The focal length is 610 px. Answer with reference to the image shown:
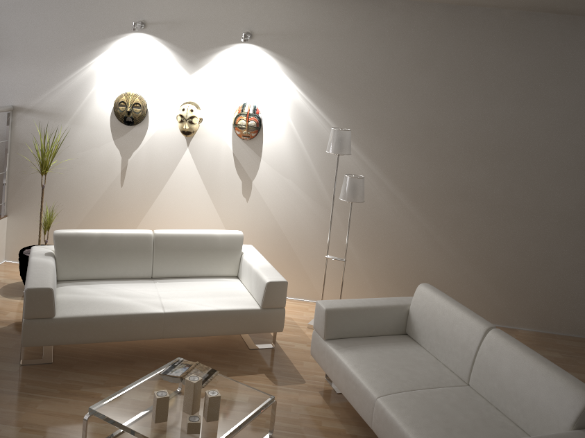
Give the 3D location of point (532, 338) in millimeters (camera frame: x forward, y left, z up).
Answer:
(5518, -2079, -1018)

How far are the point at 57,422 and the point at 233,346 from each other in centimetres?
144

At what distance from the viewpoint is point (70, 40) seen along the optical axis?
5358mm

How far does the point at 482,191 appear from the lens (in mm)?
5424

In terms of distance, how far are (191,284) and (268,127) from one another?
5.19 ft

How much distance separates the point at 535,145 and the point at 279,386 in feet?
9.83

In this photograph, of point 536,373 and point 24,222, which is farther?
point 24,222

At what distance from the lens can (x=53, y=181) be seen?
18.6 feet

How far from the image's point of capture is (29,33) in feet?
17.6

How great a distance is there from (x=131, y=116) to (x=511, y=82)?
3.39 meters

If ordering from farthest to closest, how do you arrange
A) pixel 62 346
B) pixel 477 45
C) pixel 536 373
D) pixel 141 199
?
pixel 141 199 > pixel 477 45 > pixel 62 346 > pixel 536 373

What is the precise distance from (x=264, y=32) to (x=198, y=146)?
3.93 feet

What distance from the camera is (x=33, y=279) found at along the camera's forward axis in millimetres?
4010

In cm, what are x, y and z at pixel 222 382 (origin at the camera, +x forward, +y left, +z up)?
(371, 41, -94)

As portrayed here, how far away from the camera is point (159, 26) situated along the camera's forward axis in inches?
208

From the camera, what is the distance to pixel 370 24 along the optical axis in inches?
203

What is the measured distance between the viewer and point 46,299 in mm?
3930

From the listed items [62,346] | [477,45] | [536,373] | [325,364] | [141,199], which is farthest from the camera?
[141,199]

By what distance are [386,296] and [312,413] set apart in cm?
194

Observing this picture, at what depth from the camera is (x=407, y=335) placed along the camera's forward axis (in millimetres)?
4300

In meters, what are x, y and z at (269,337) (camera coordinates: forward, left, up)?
(4.94, 0.18, -0.92)

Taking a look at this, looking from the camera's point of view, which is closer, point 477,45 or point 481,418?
point 481,418

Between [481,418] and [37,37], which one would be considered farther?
[37,37]
